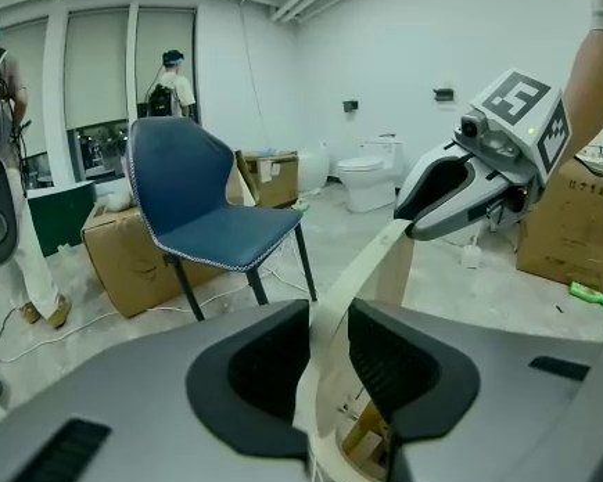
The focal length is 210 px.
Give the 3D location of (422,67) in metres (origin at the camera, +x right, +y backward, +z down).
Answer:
(1.169, -1.427, -1.690)

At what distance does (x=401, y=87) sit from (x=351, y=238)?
5.716 feet

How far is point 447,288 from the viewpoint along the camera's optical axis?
0.905 m

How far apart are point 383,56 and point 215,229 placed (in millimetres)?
2499

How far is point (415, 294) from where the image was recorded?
3.047 ft

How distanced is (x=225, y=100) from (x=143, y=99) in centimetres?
104.7

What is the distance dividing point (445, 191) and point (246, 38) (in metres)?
3.485

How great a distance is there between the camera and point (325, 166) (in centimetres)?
268.0

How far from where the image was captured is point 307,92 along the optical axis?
2735 mm

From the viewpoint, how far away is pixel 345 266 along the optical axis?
1208 millimetres

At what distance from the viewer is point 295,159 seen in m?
2.008

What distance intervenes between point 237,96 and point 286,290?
8.917ft

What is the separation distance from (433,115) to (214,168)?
2030 mm

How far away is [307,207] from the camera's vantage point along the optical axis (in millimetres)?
2106

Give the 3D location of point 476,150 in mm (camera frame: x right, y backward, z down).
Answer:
(176, -157, -86)

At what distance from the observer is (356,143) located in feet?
8.014

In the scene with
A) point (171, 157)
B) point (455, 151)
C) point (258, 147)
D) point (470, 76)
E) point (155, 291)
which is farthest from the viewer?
point (258, 147)

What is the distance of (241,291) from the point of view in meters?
1.077

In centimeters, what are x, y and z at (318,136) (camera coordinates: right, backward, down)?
(22.9, -293.4, -158.3)

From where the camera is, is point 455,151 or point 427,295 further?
point 427,295

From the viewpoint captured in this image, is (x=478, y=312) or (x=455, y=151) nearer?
(x=455, y=151)

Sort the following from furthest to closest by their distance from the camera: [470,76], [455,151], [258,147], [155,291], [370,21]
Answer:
[258,147] → [370,21] → [470,76] → [155,291] → [455,151]

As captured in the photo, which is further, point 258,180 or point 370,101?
point 370,101
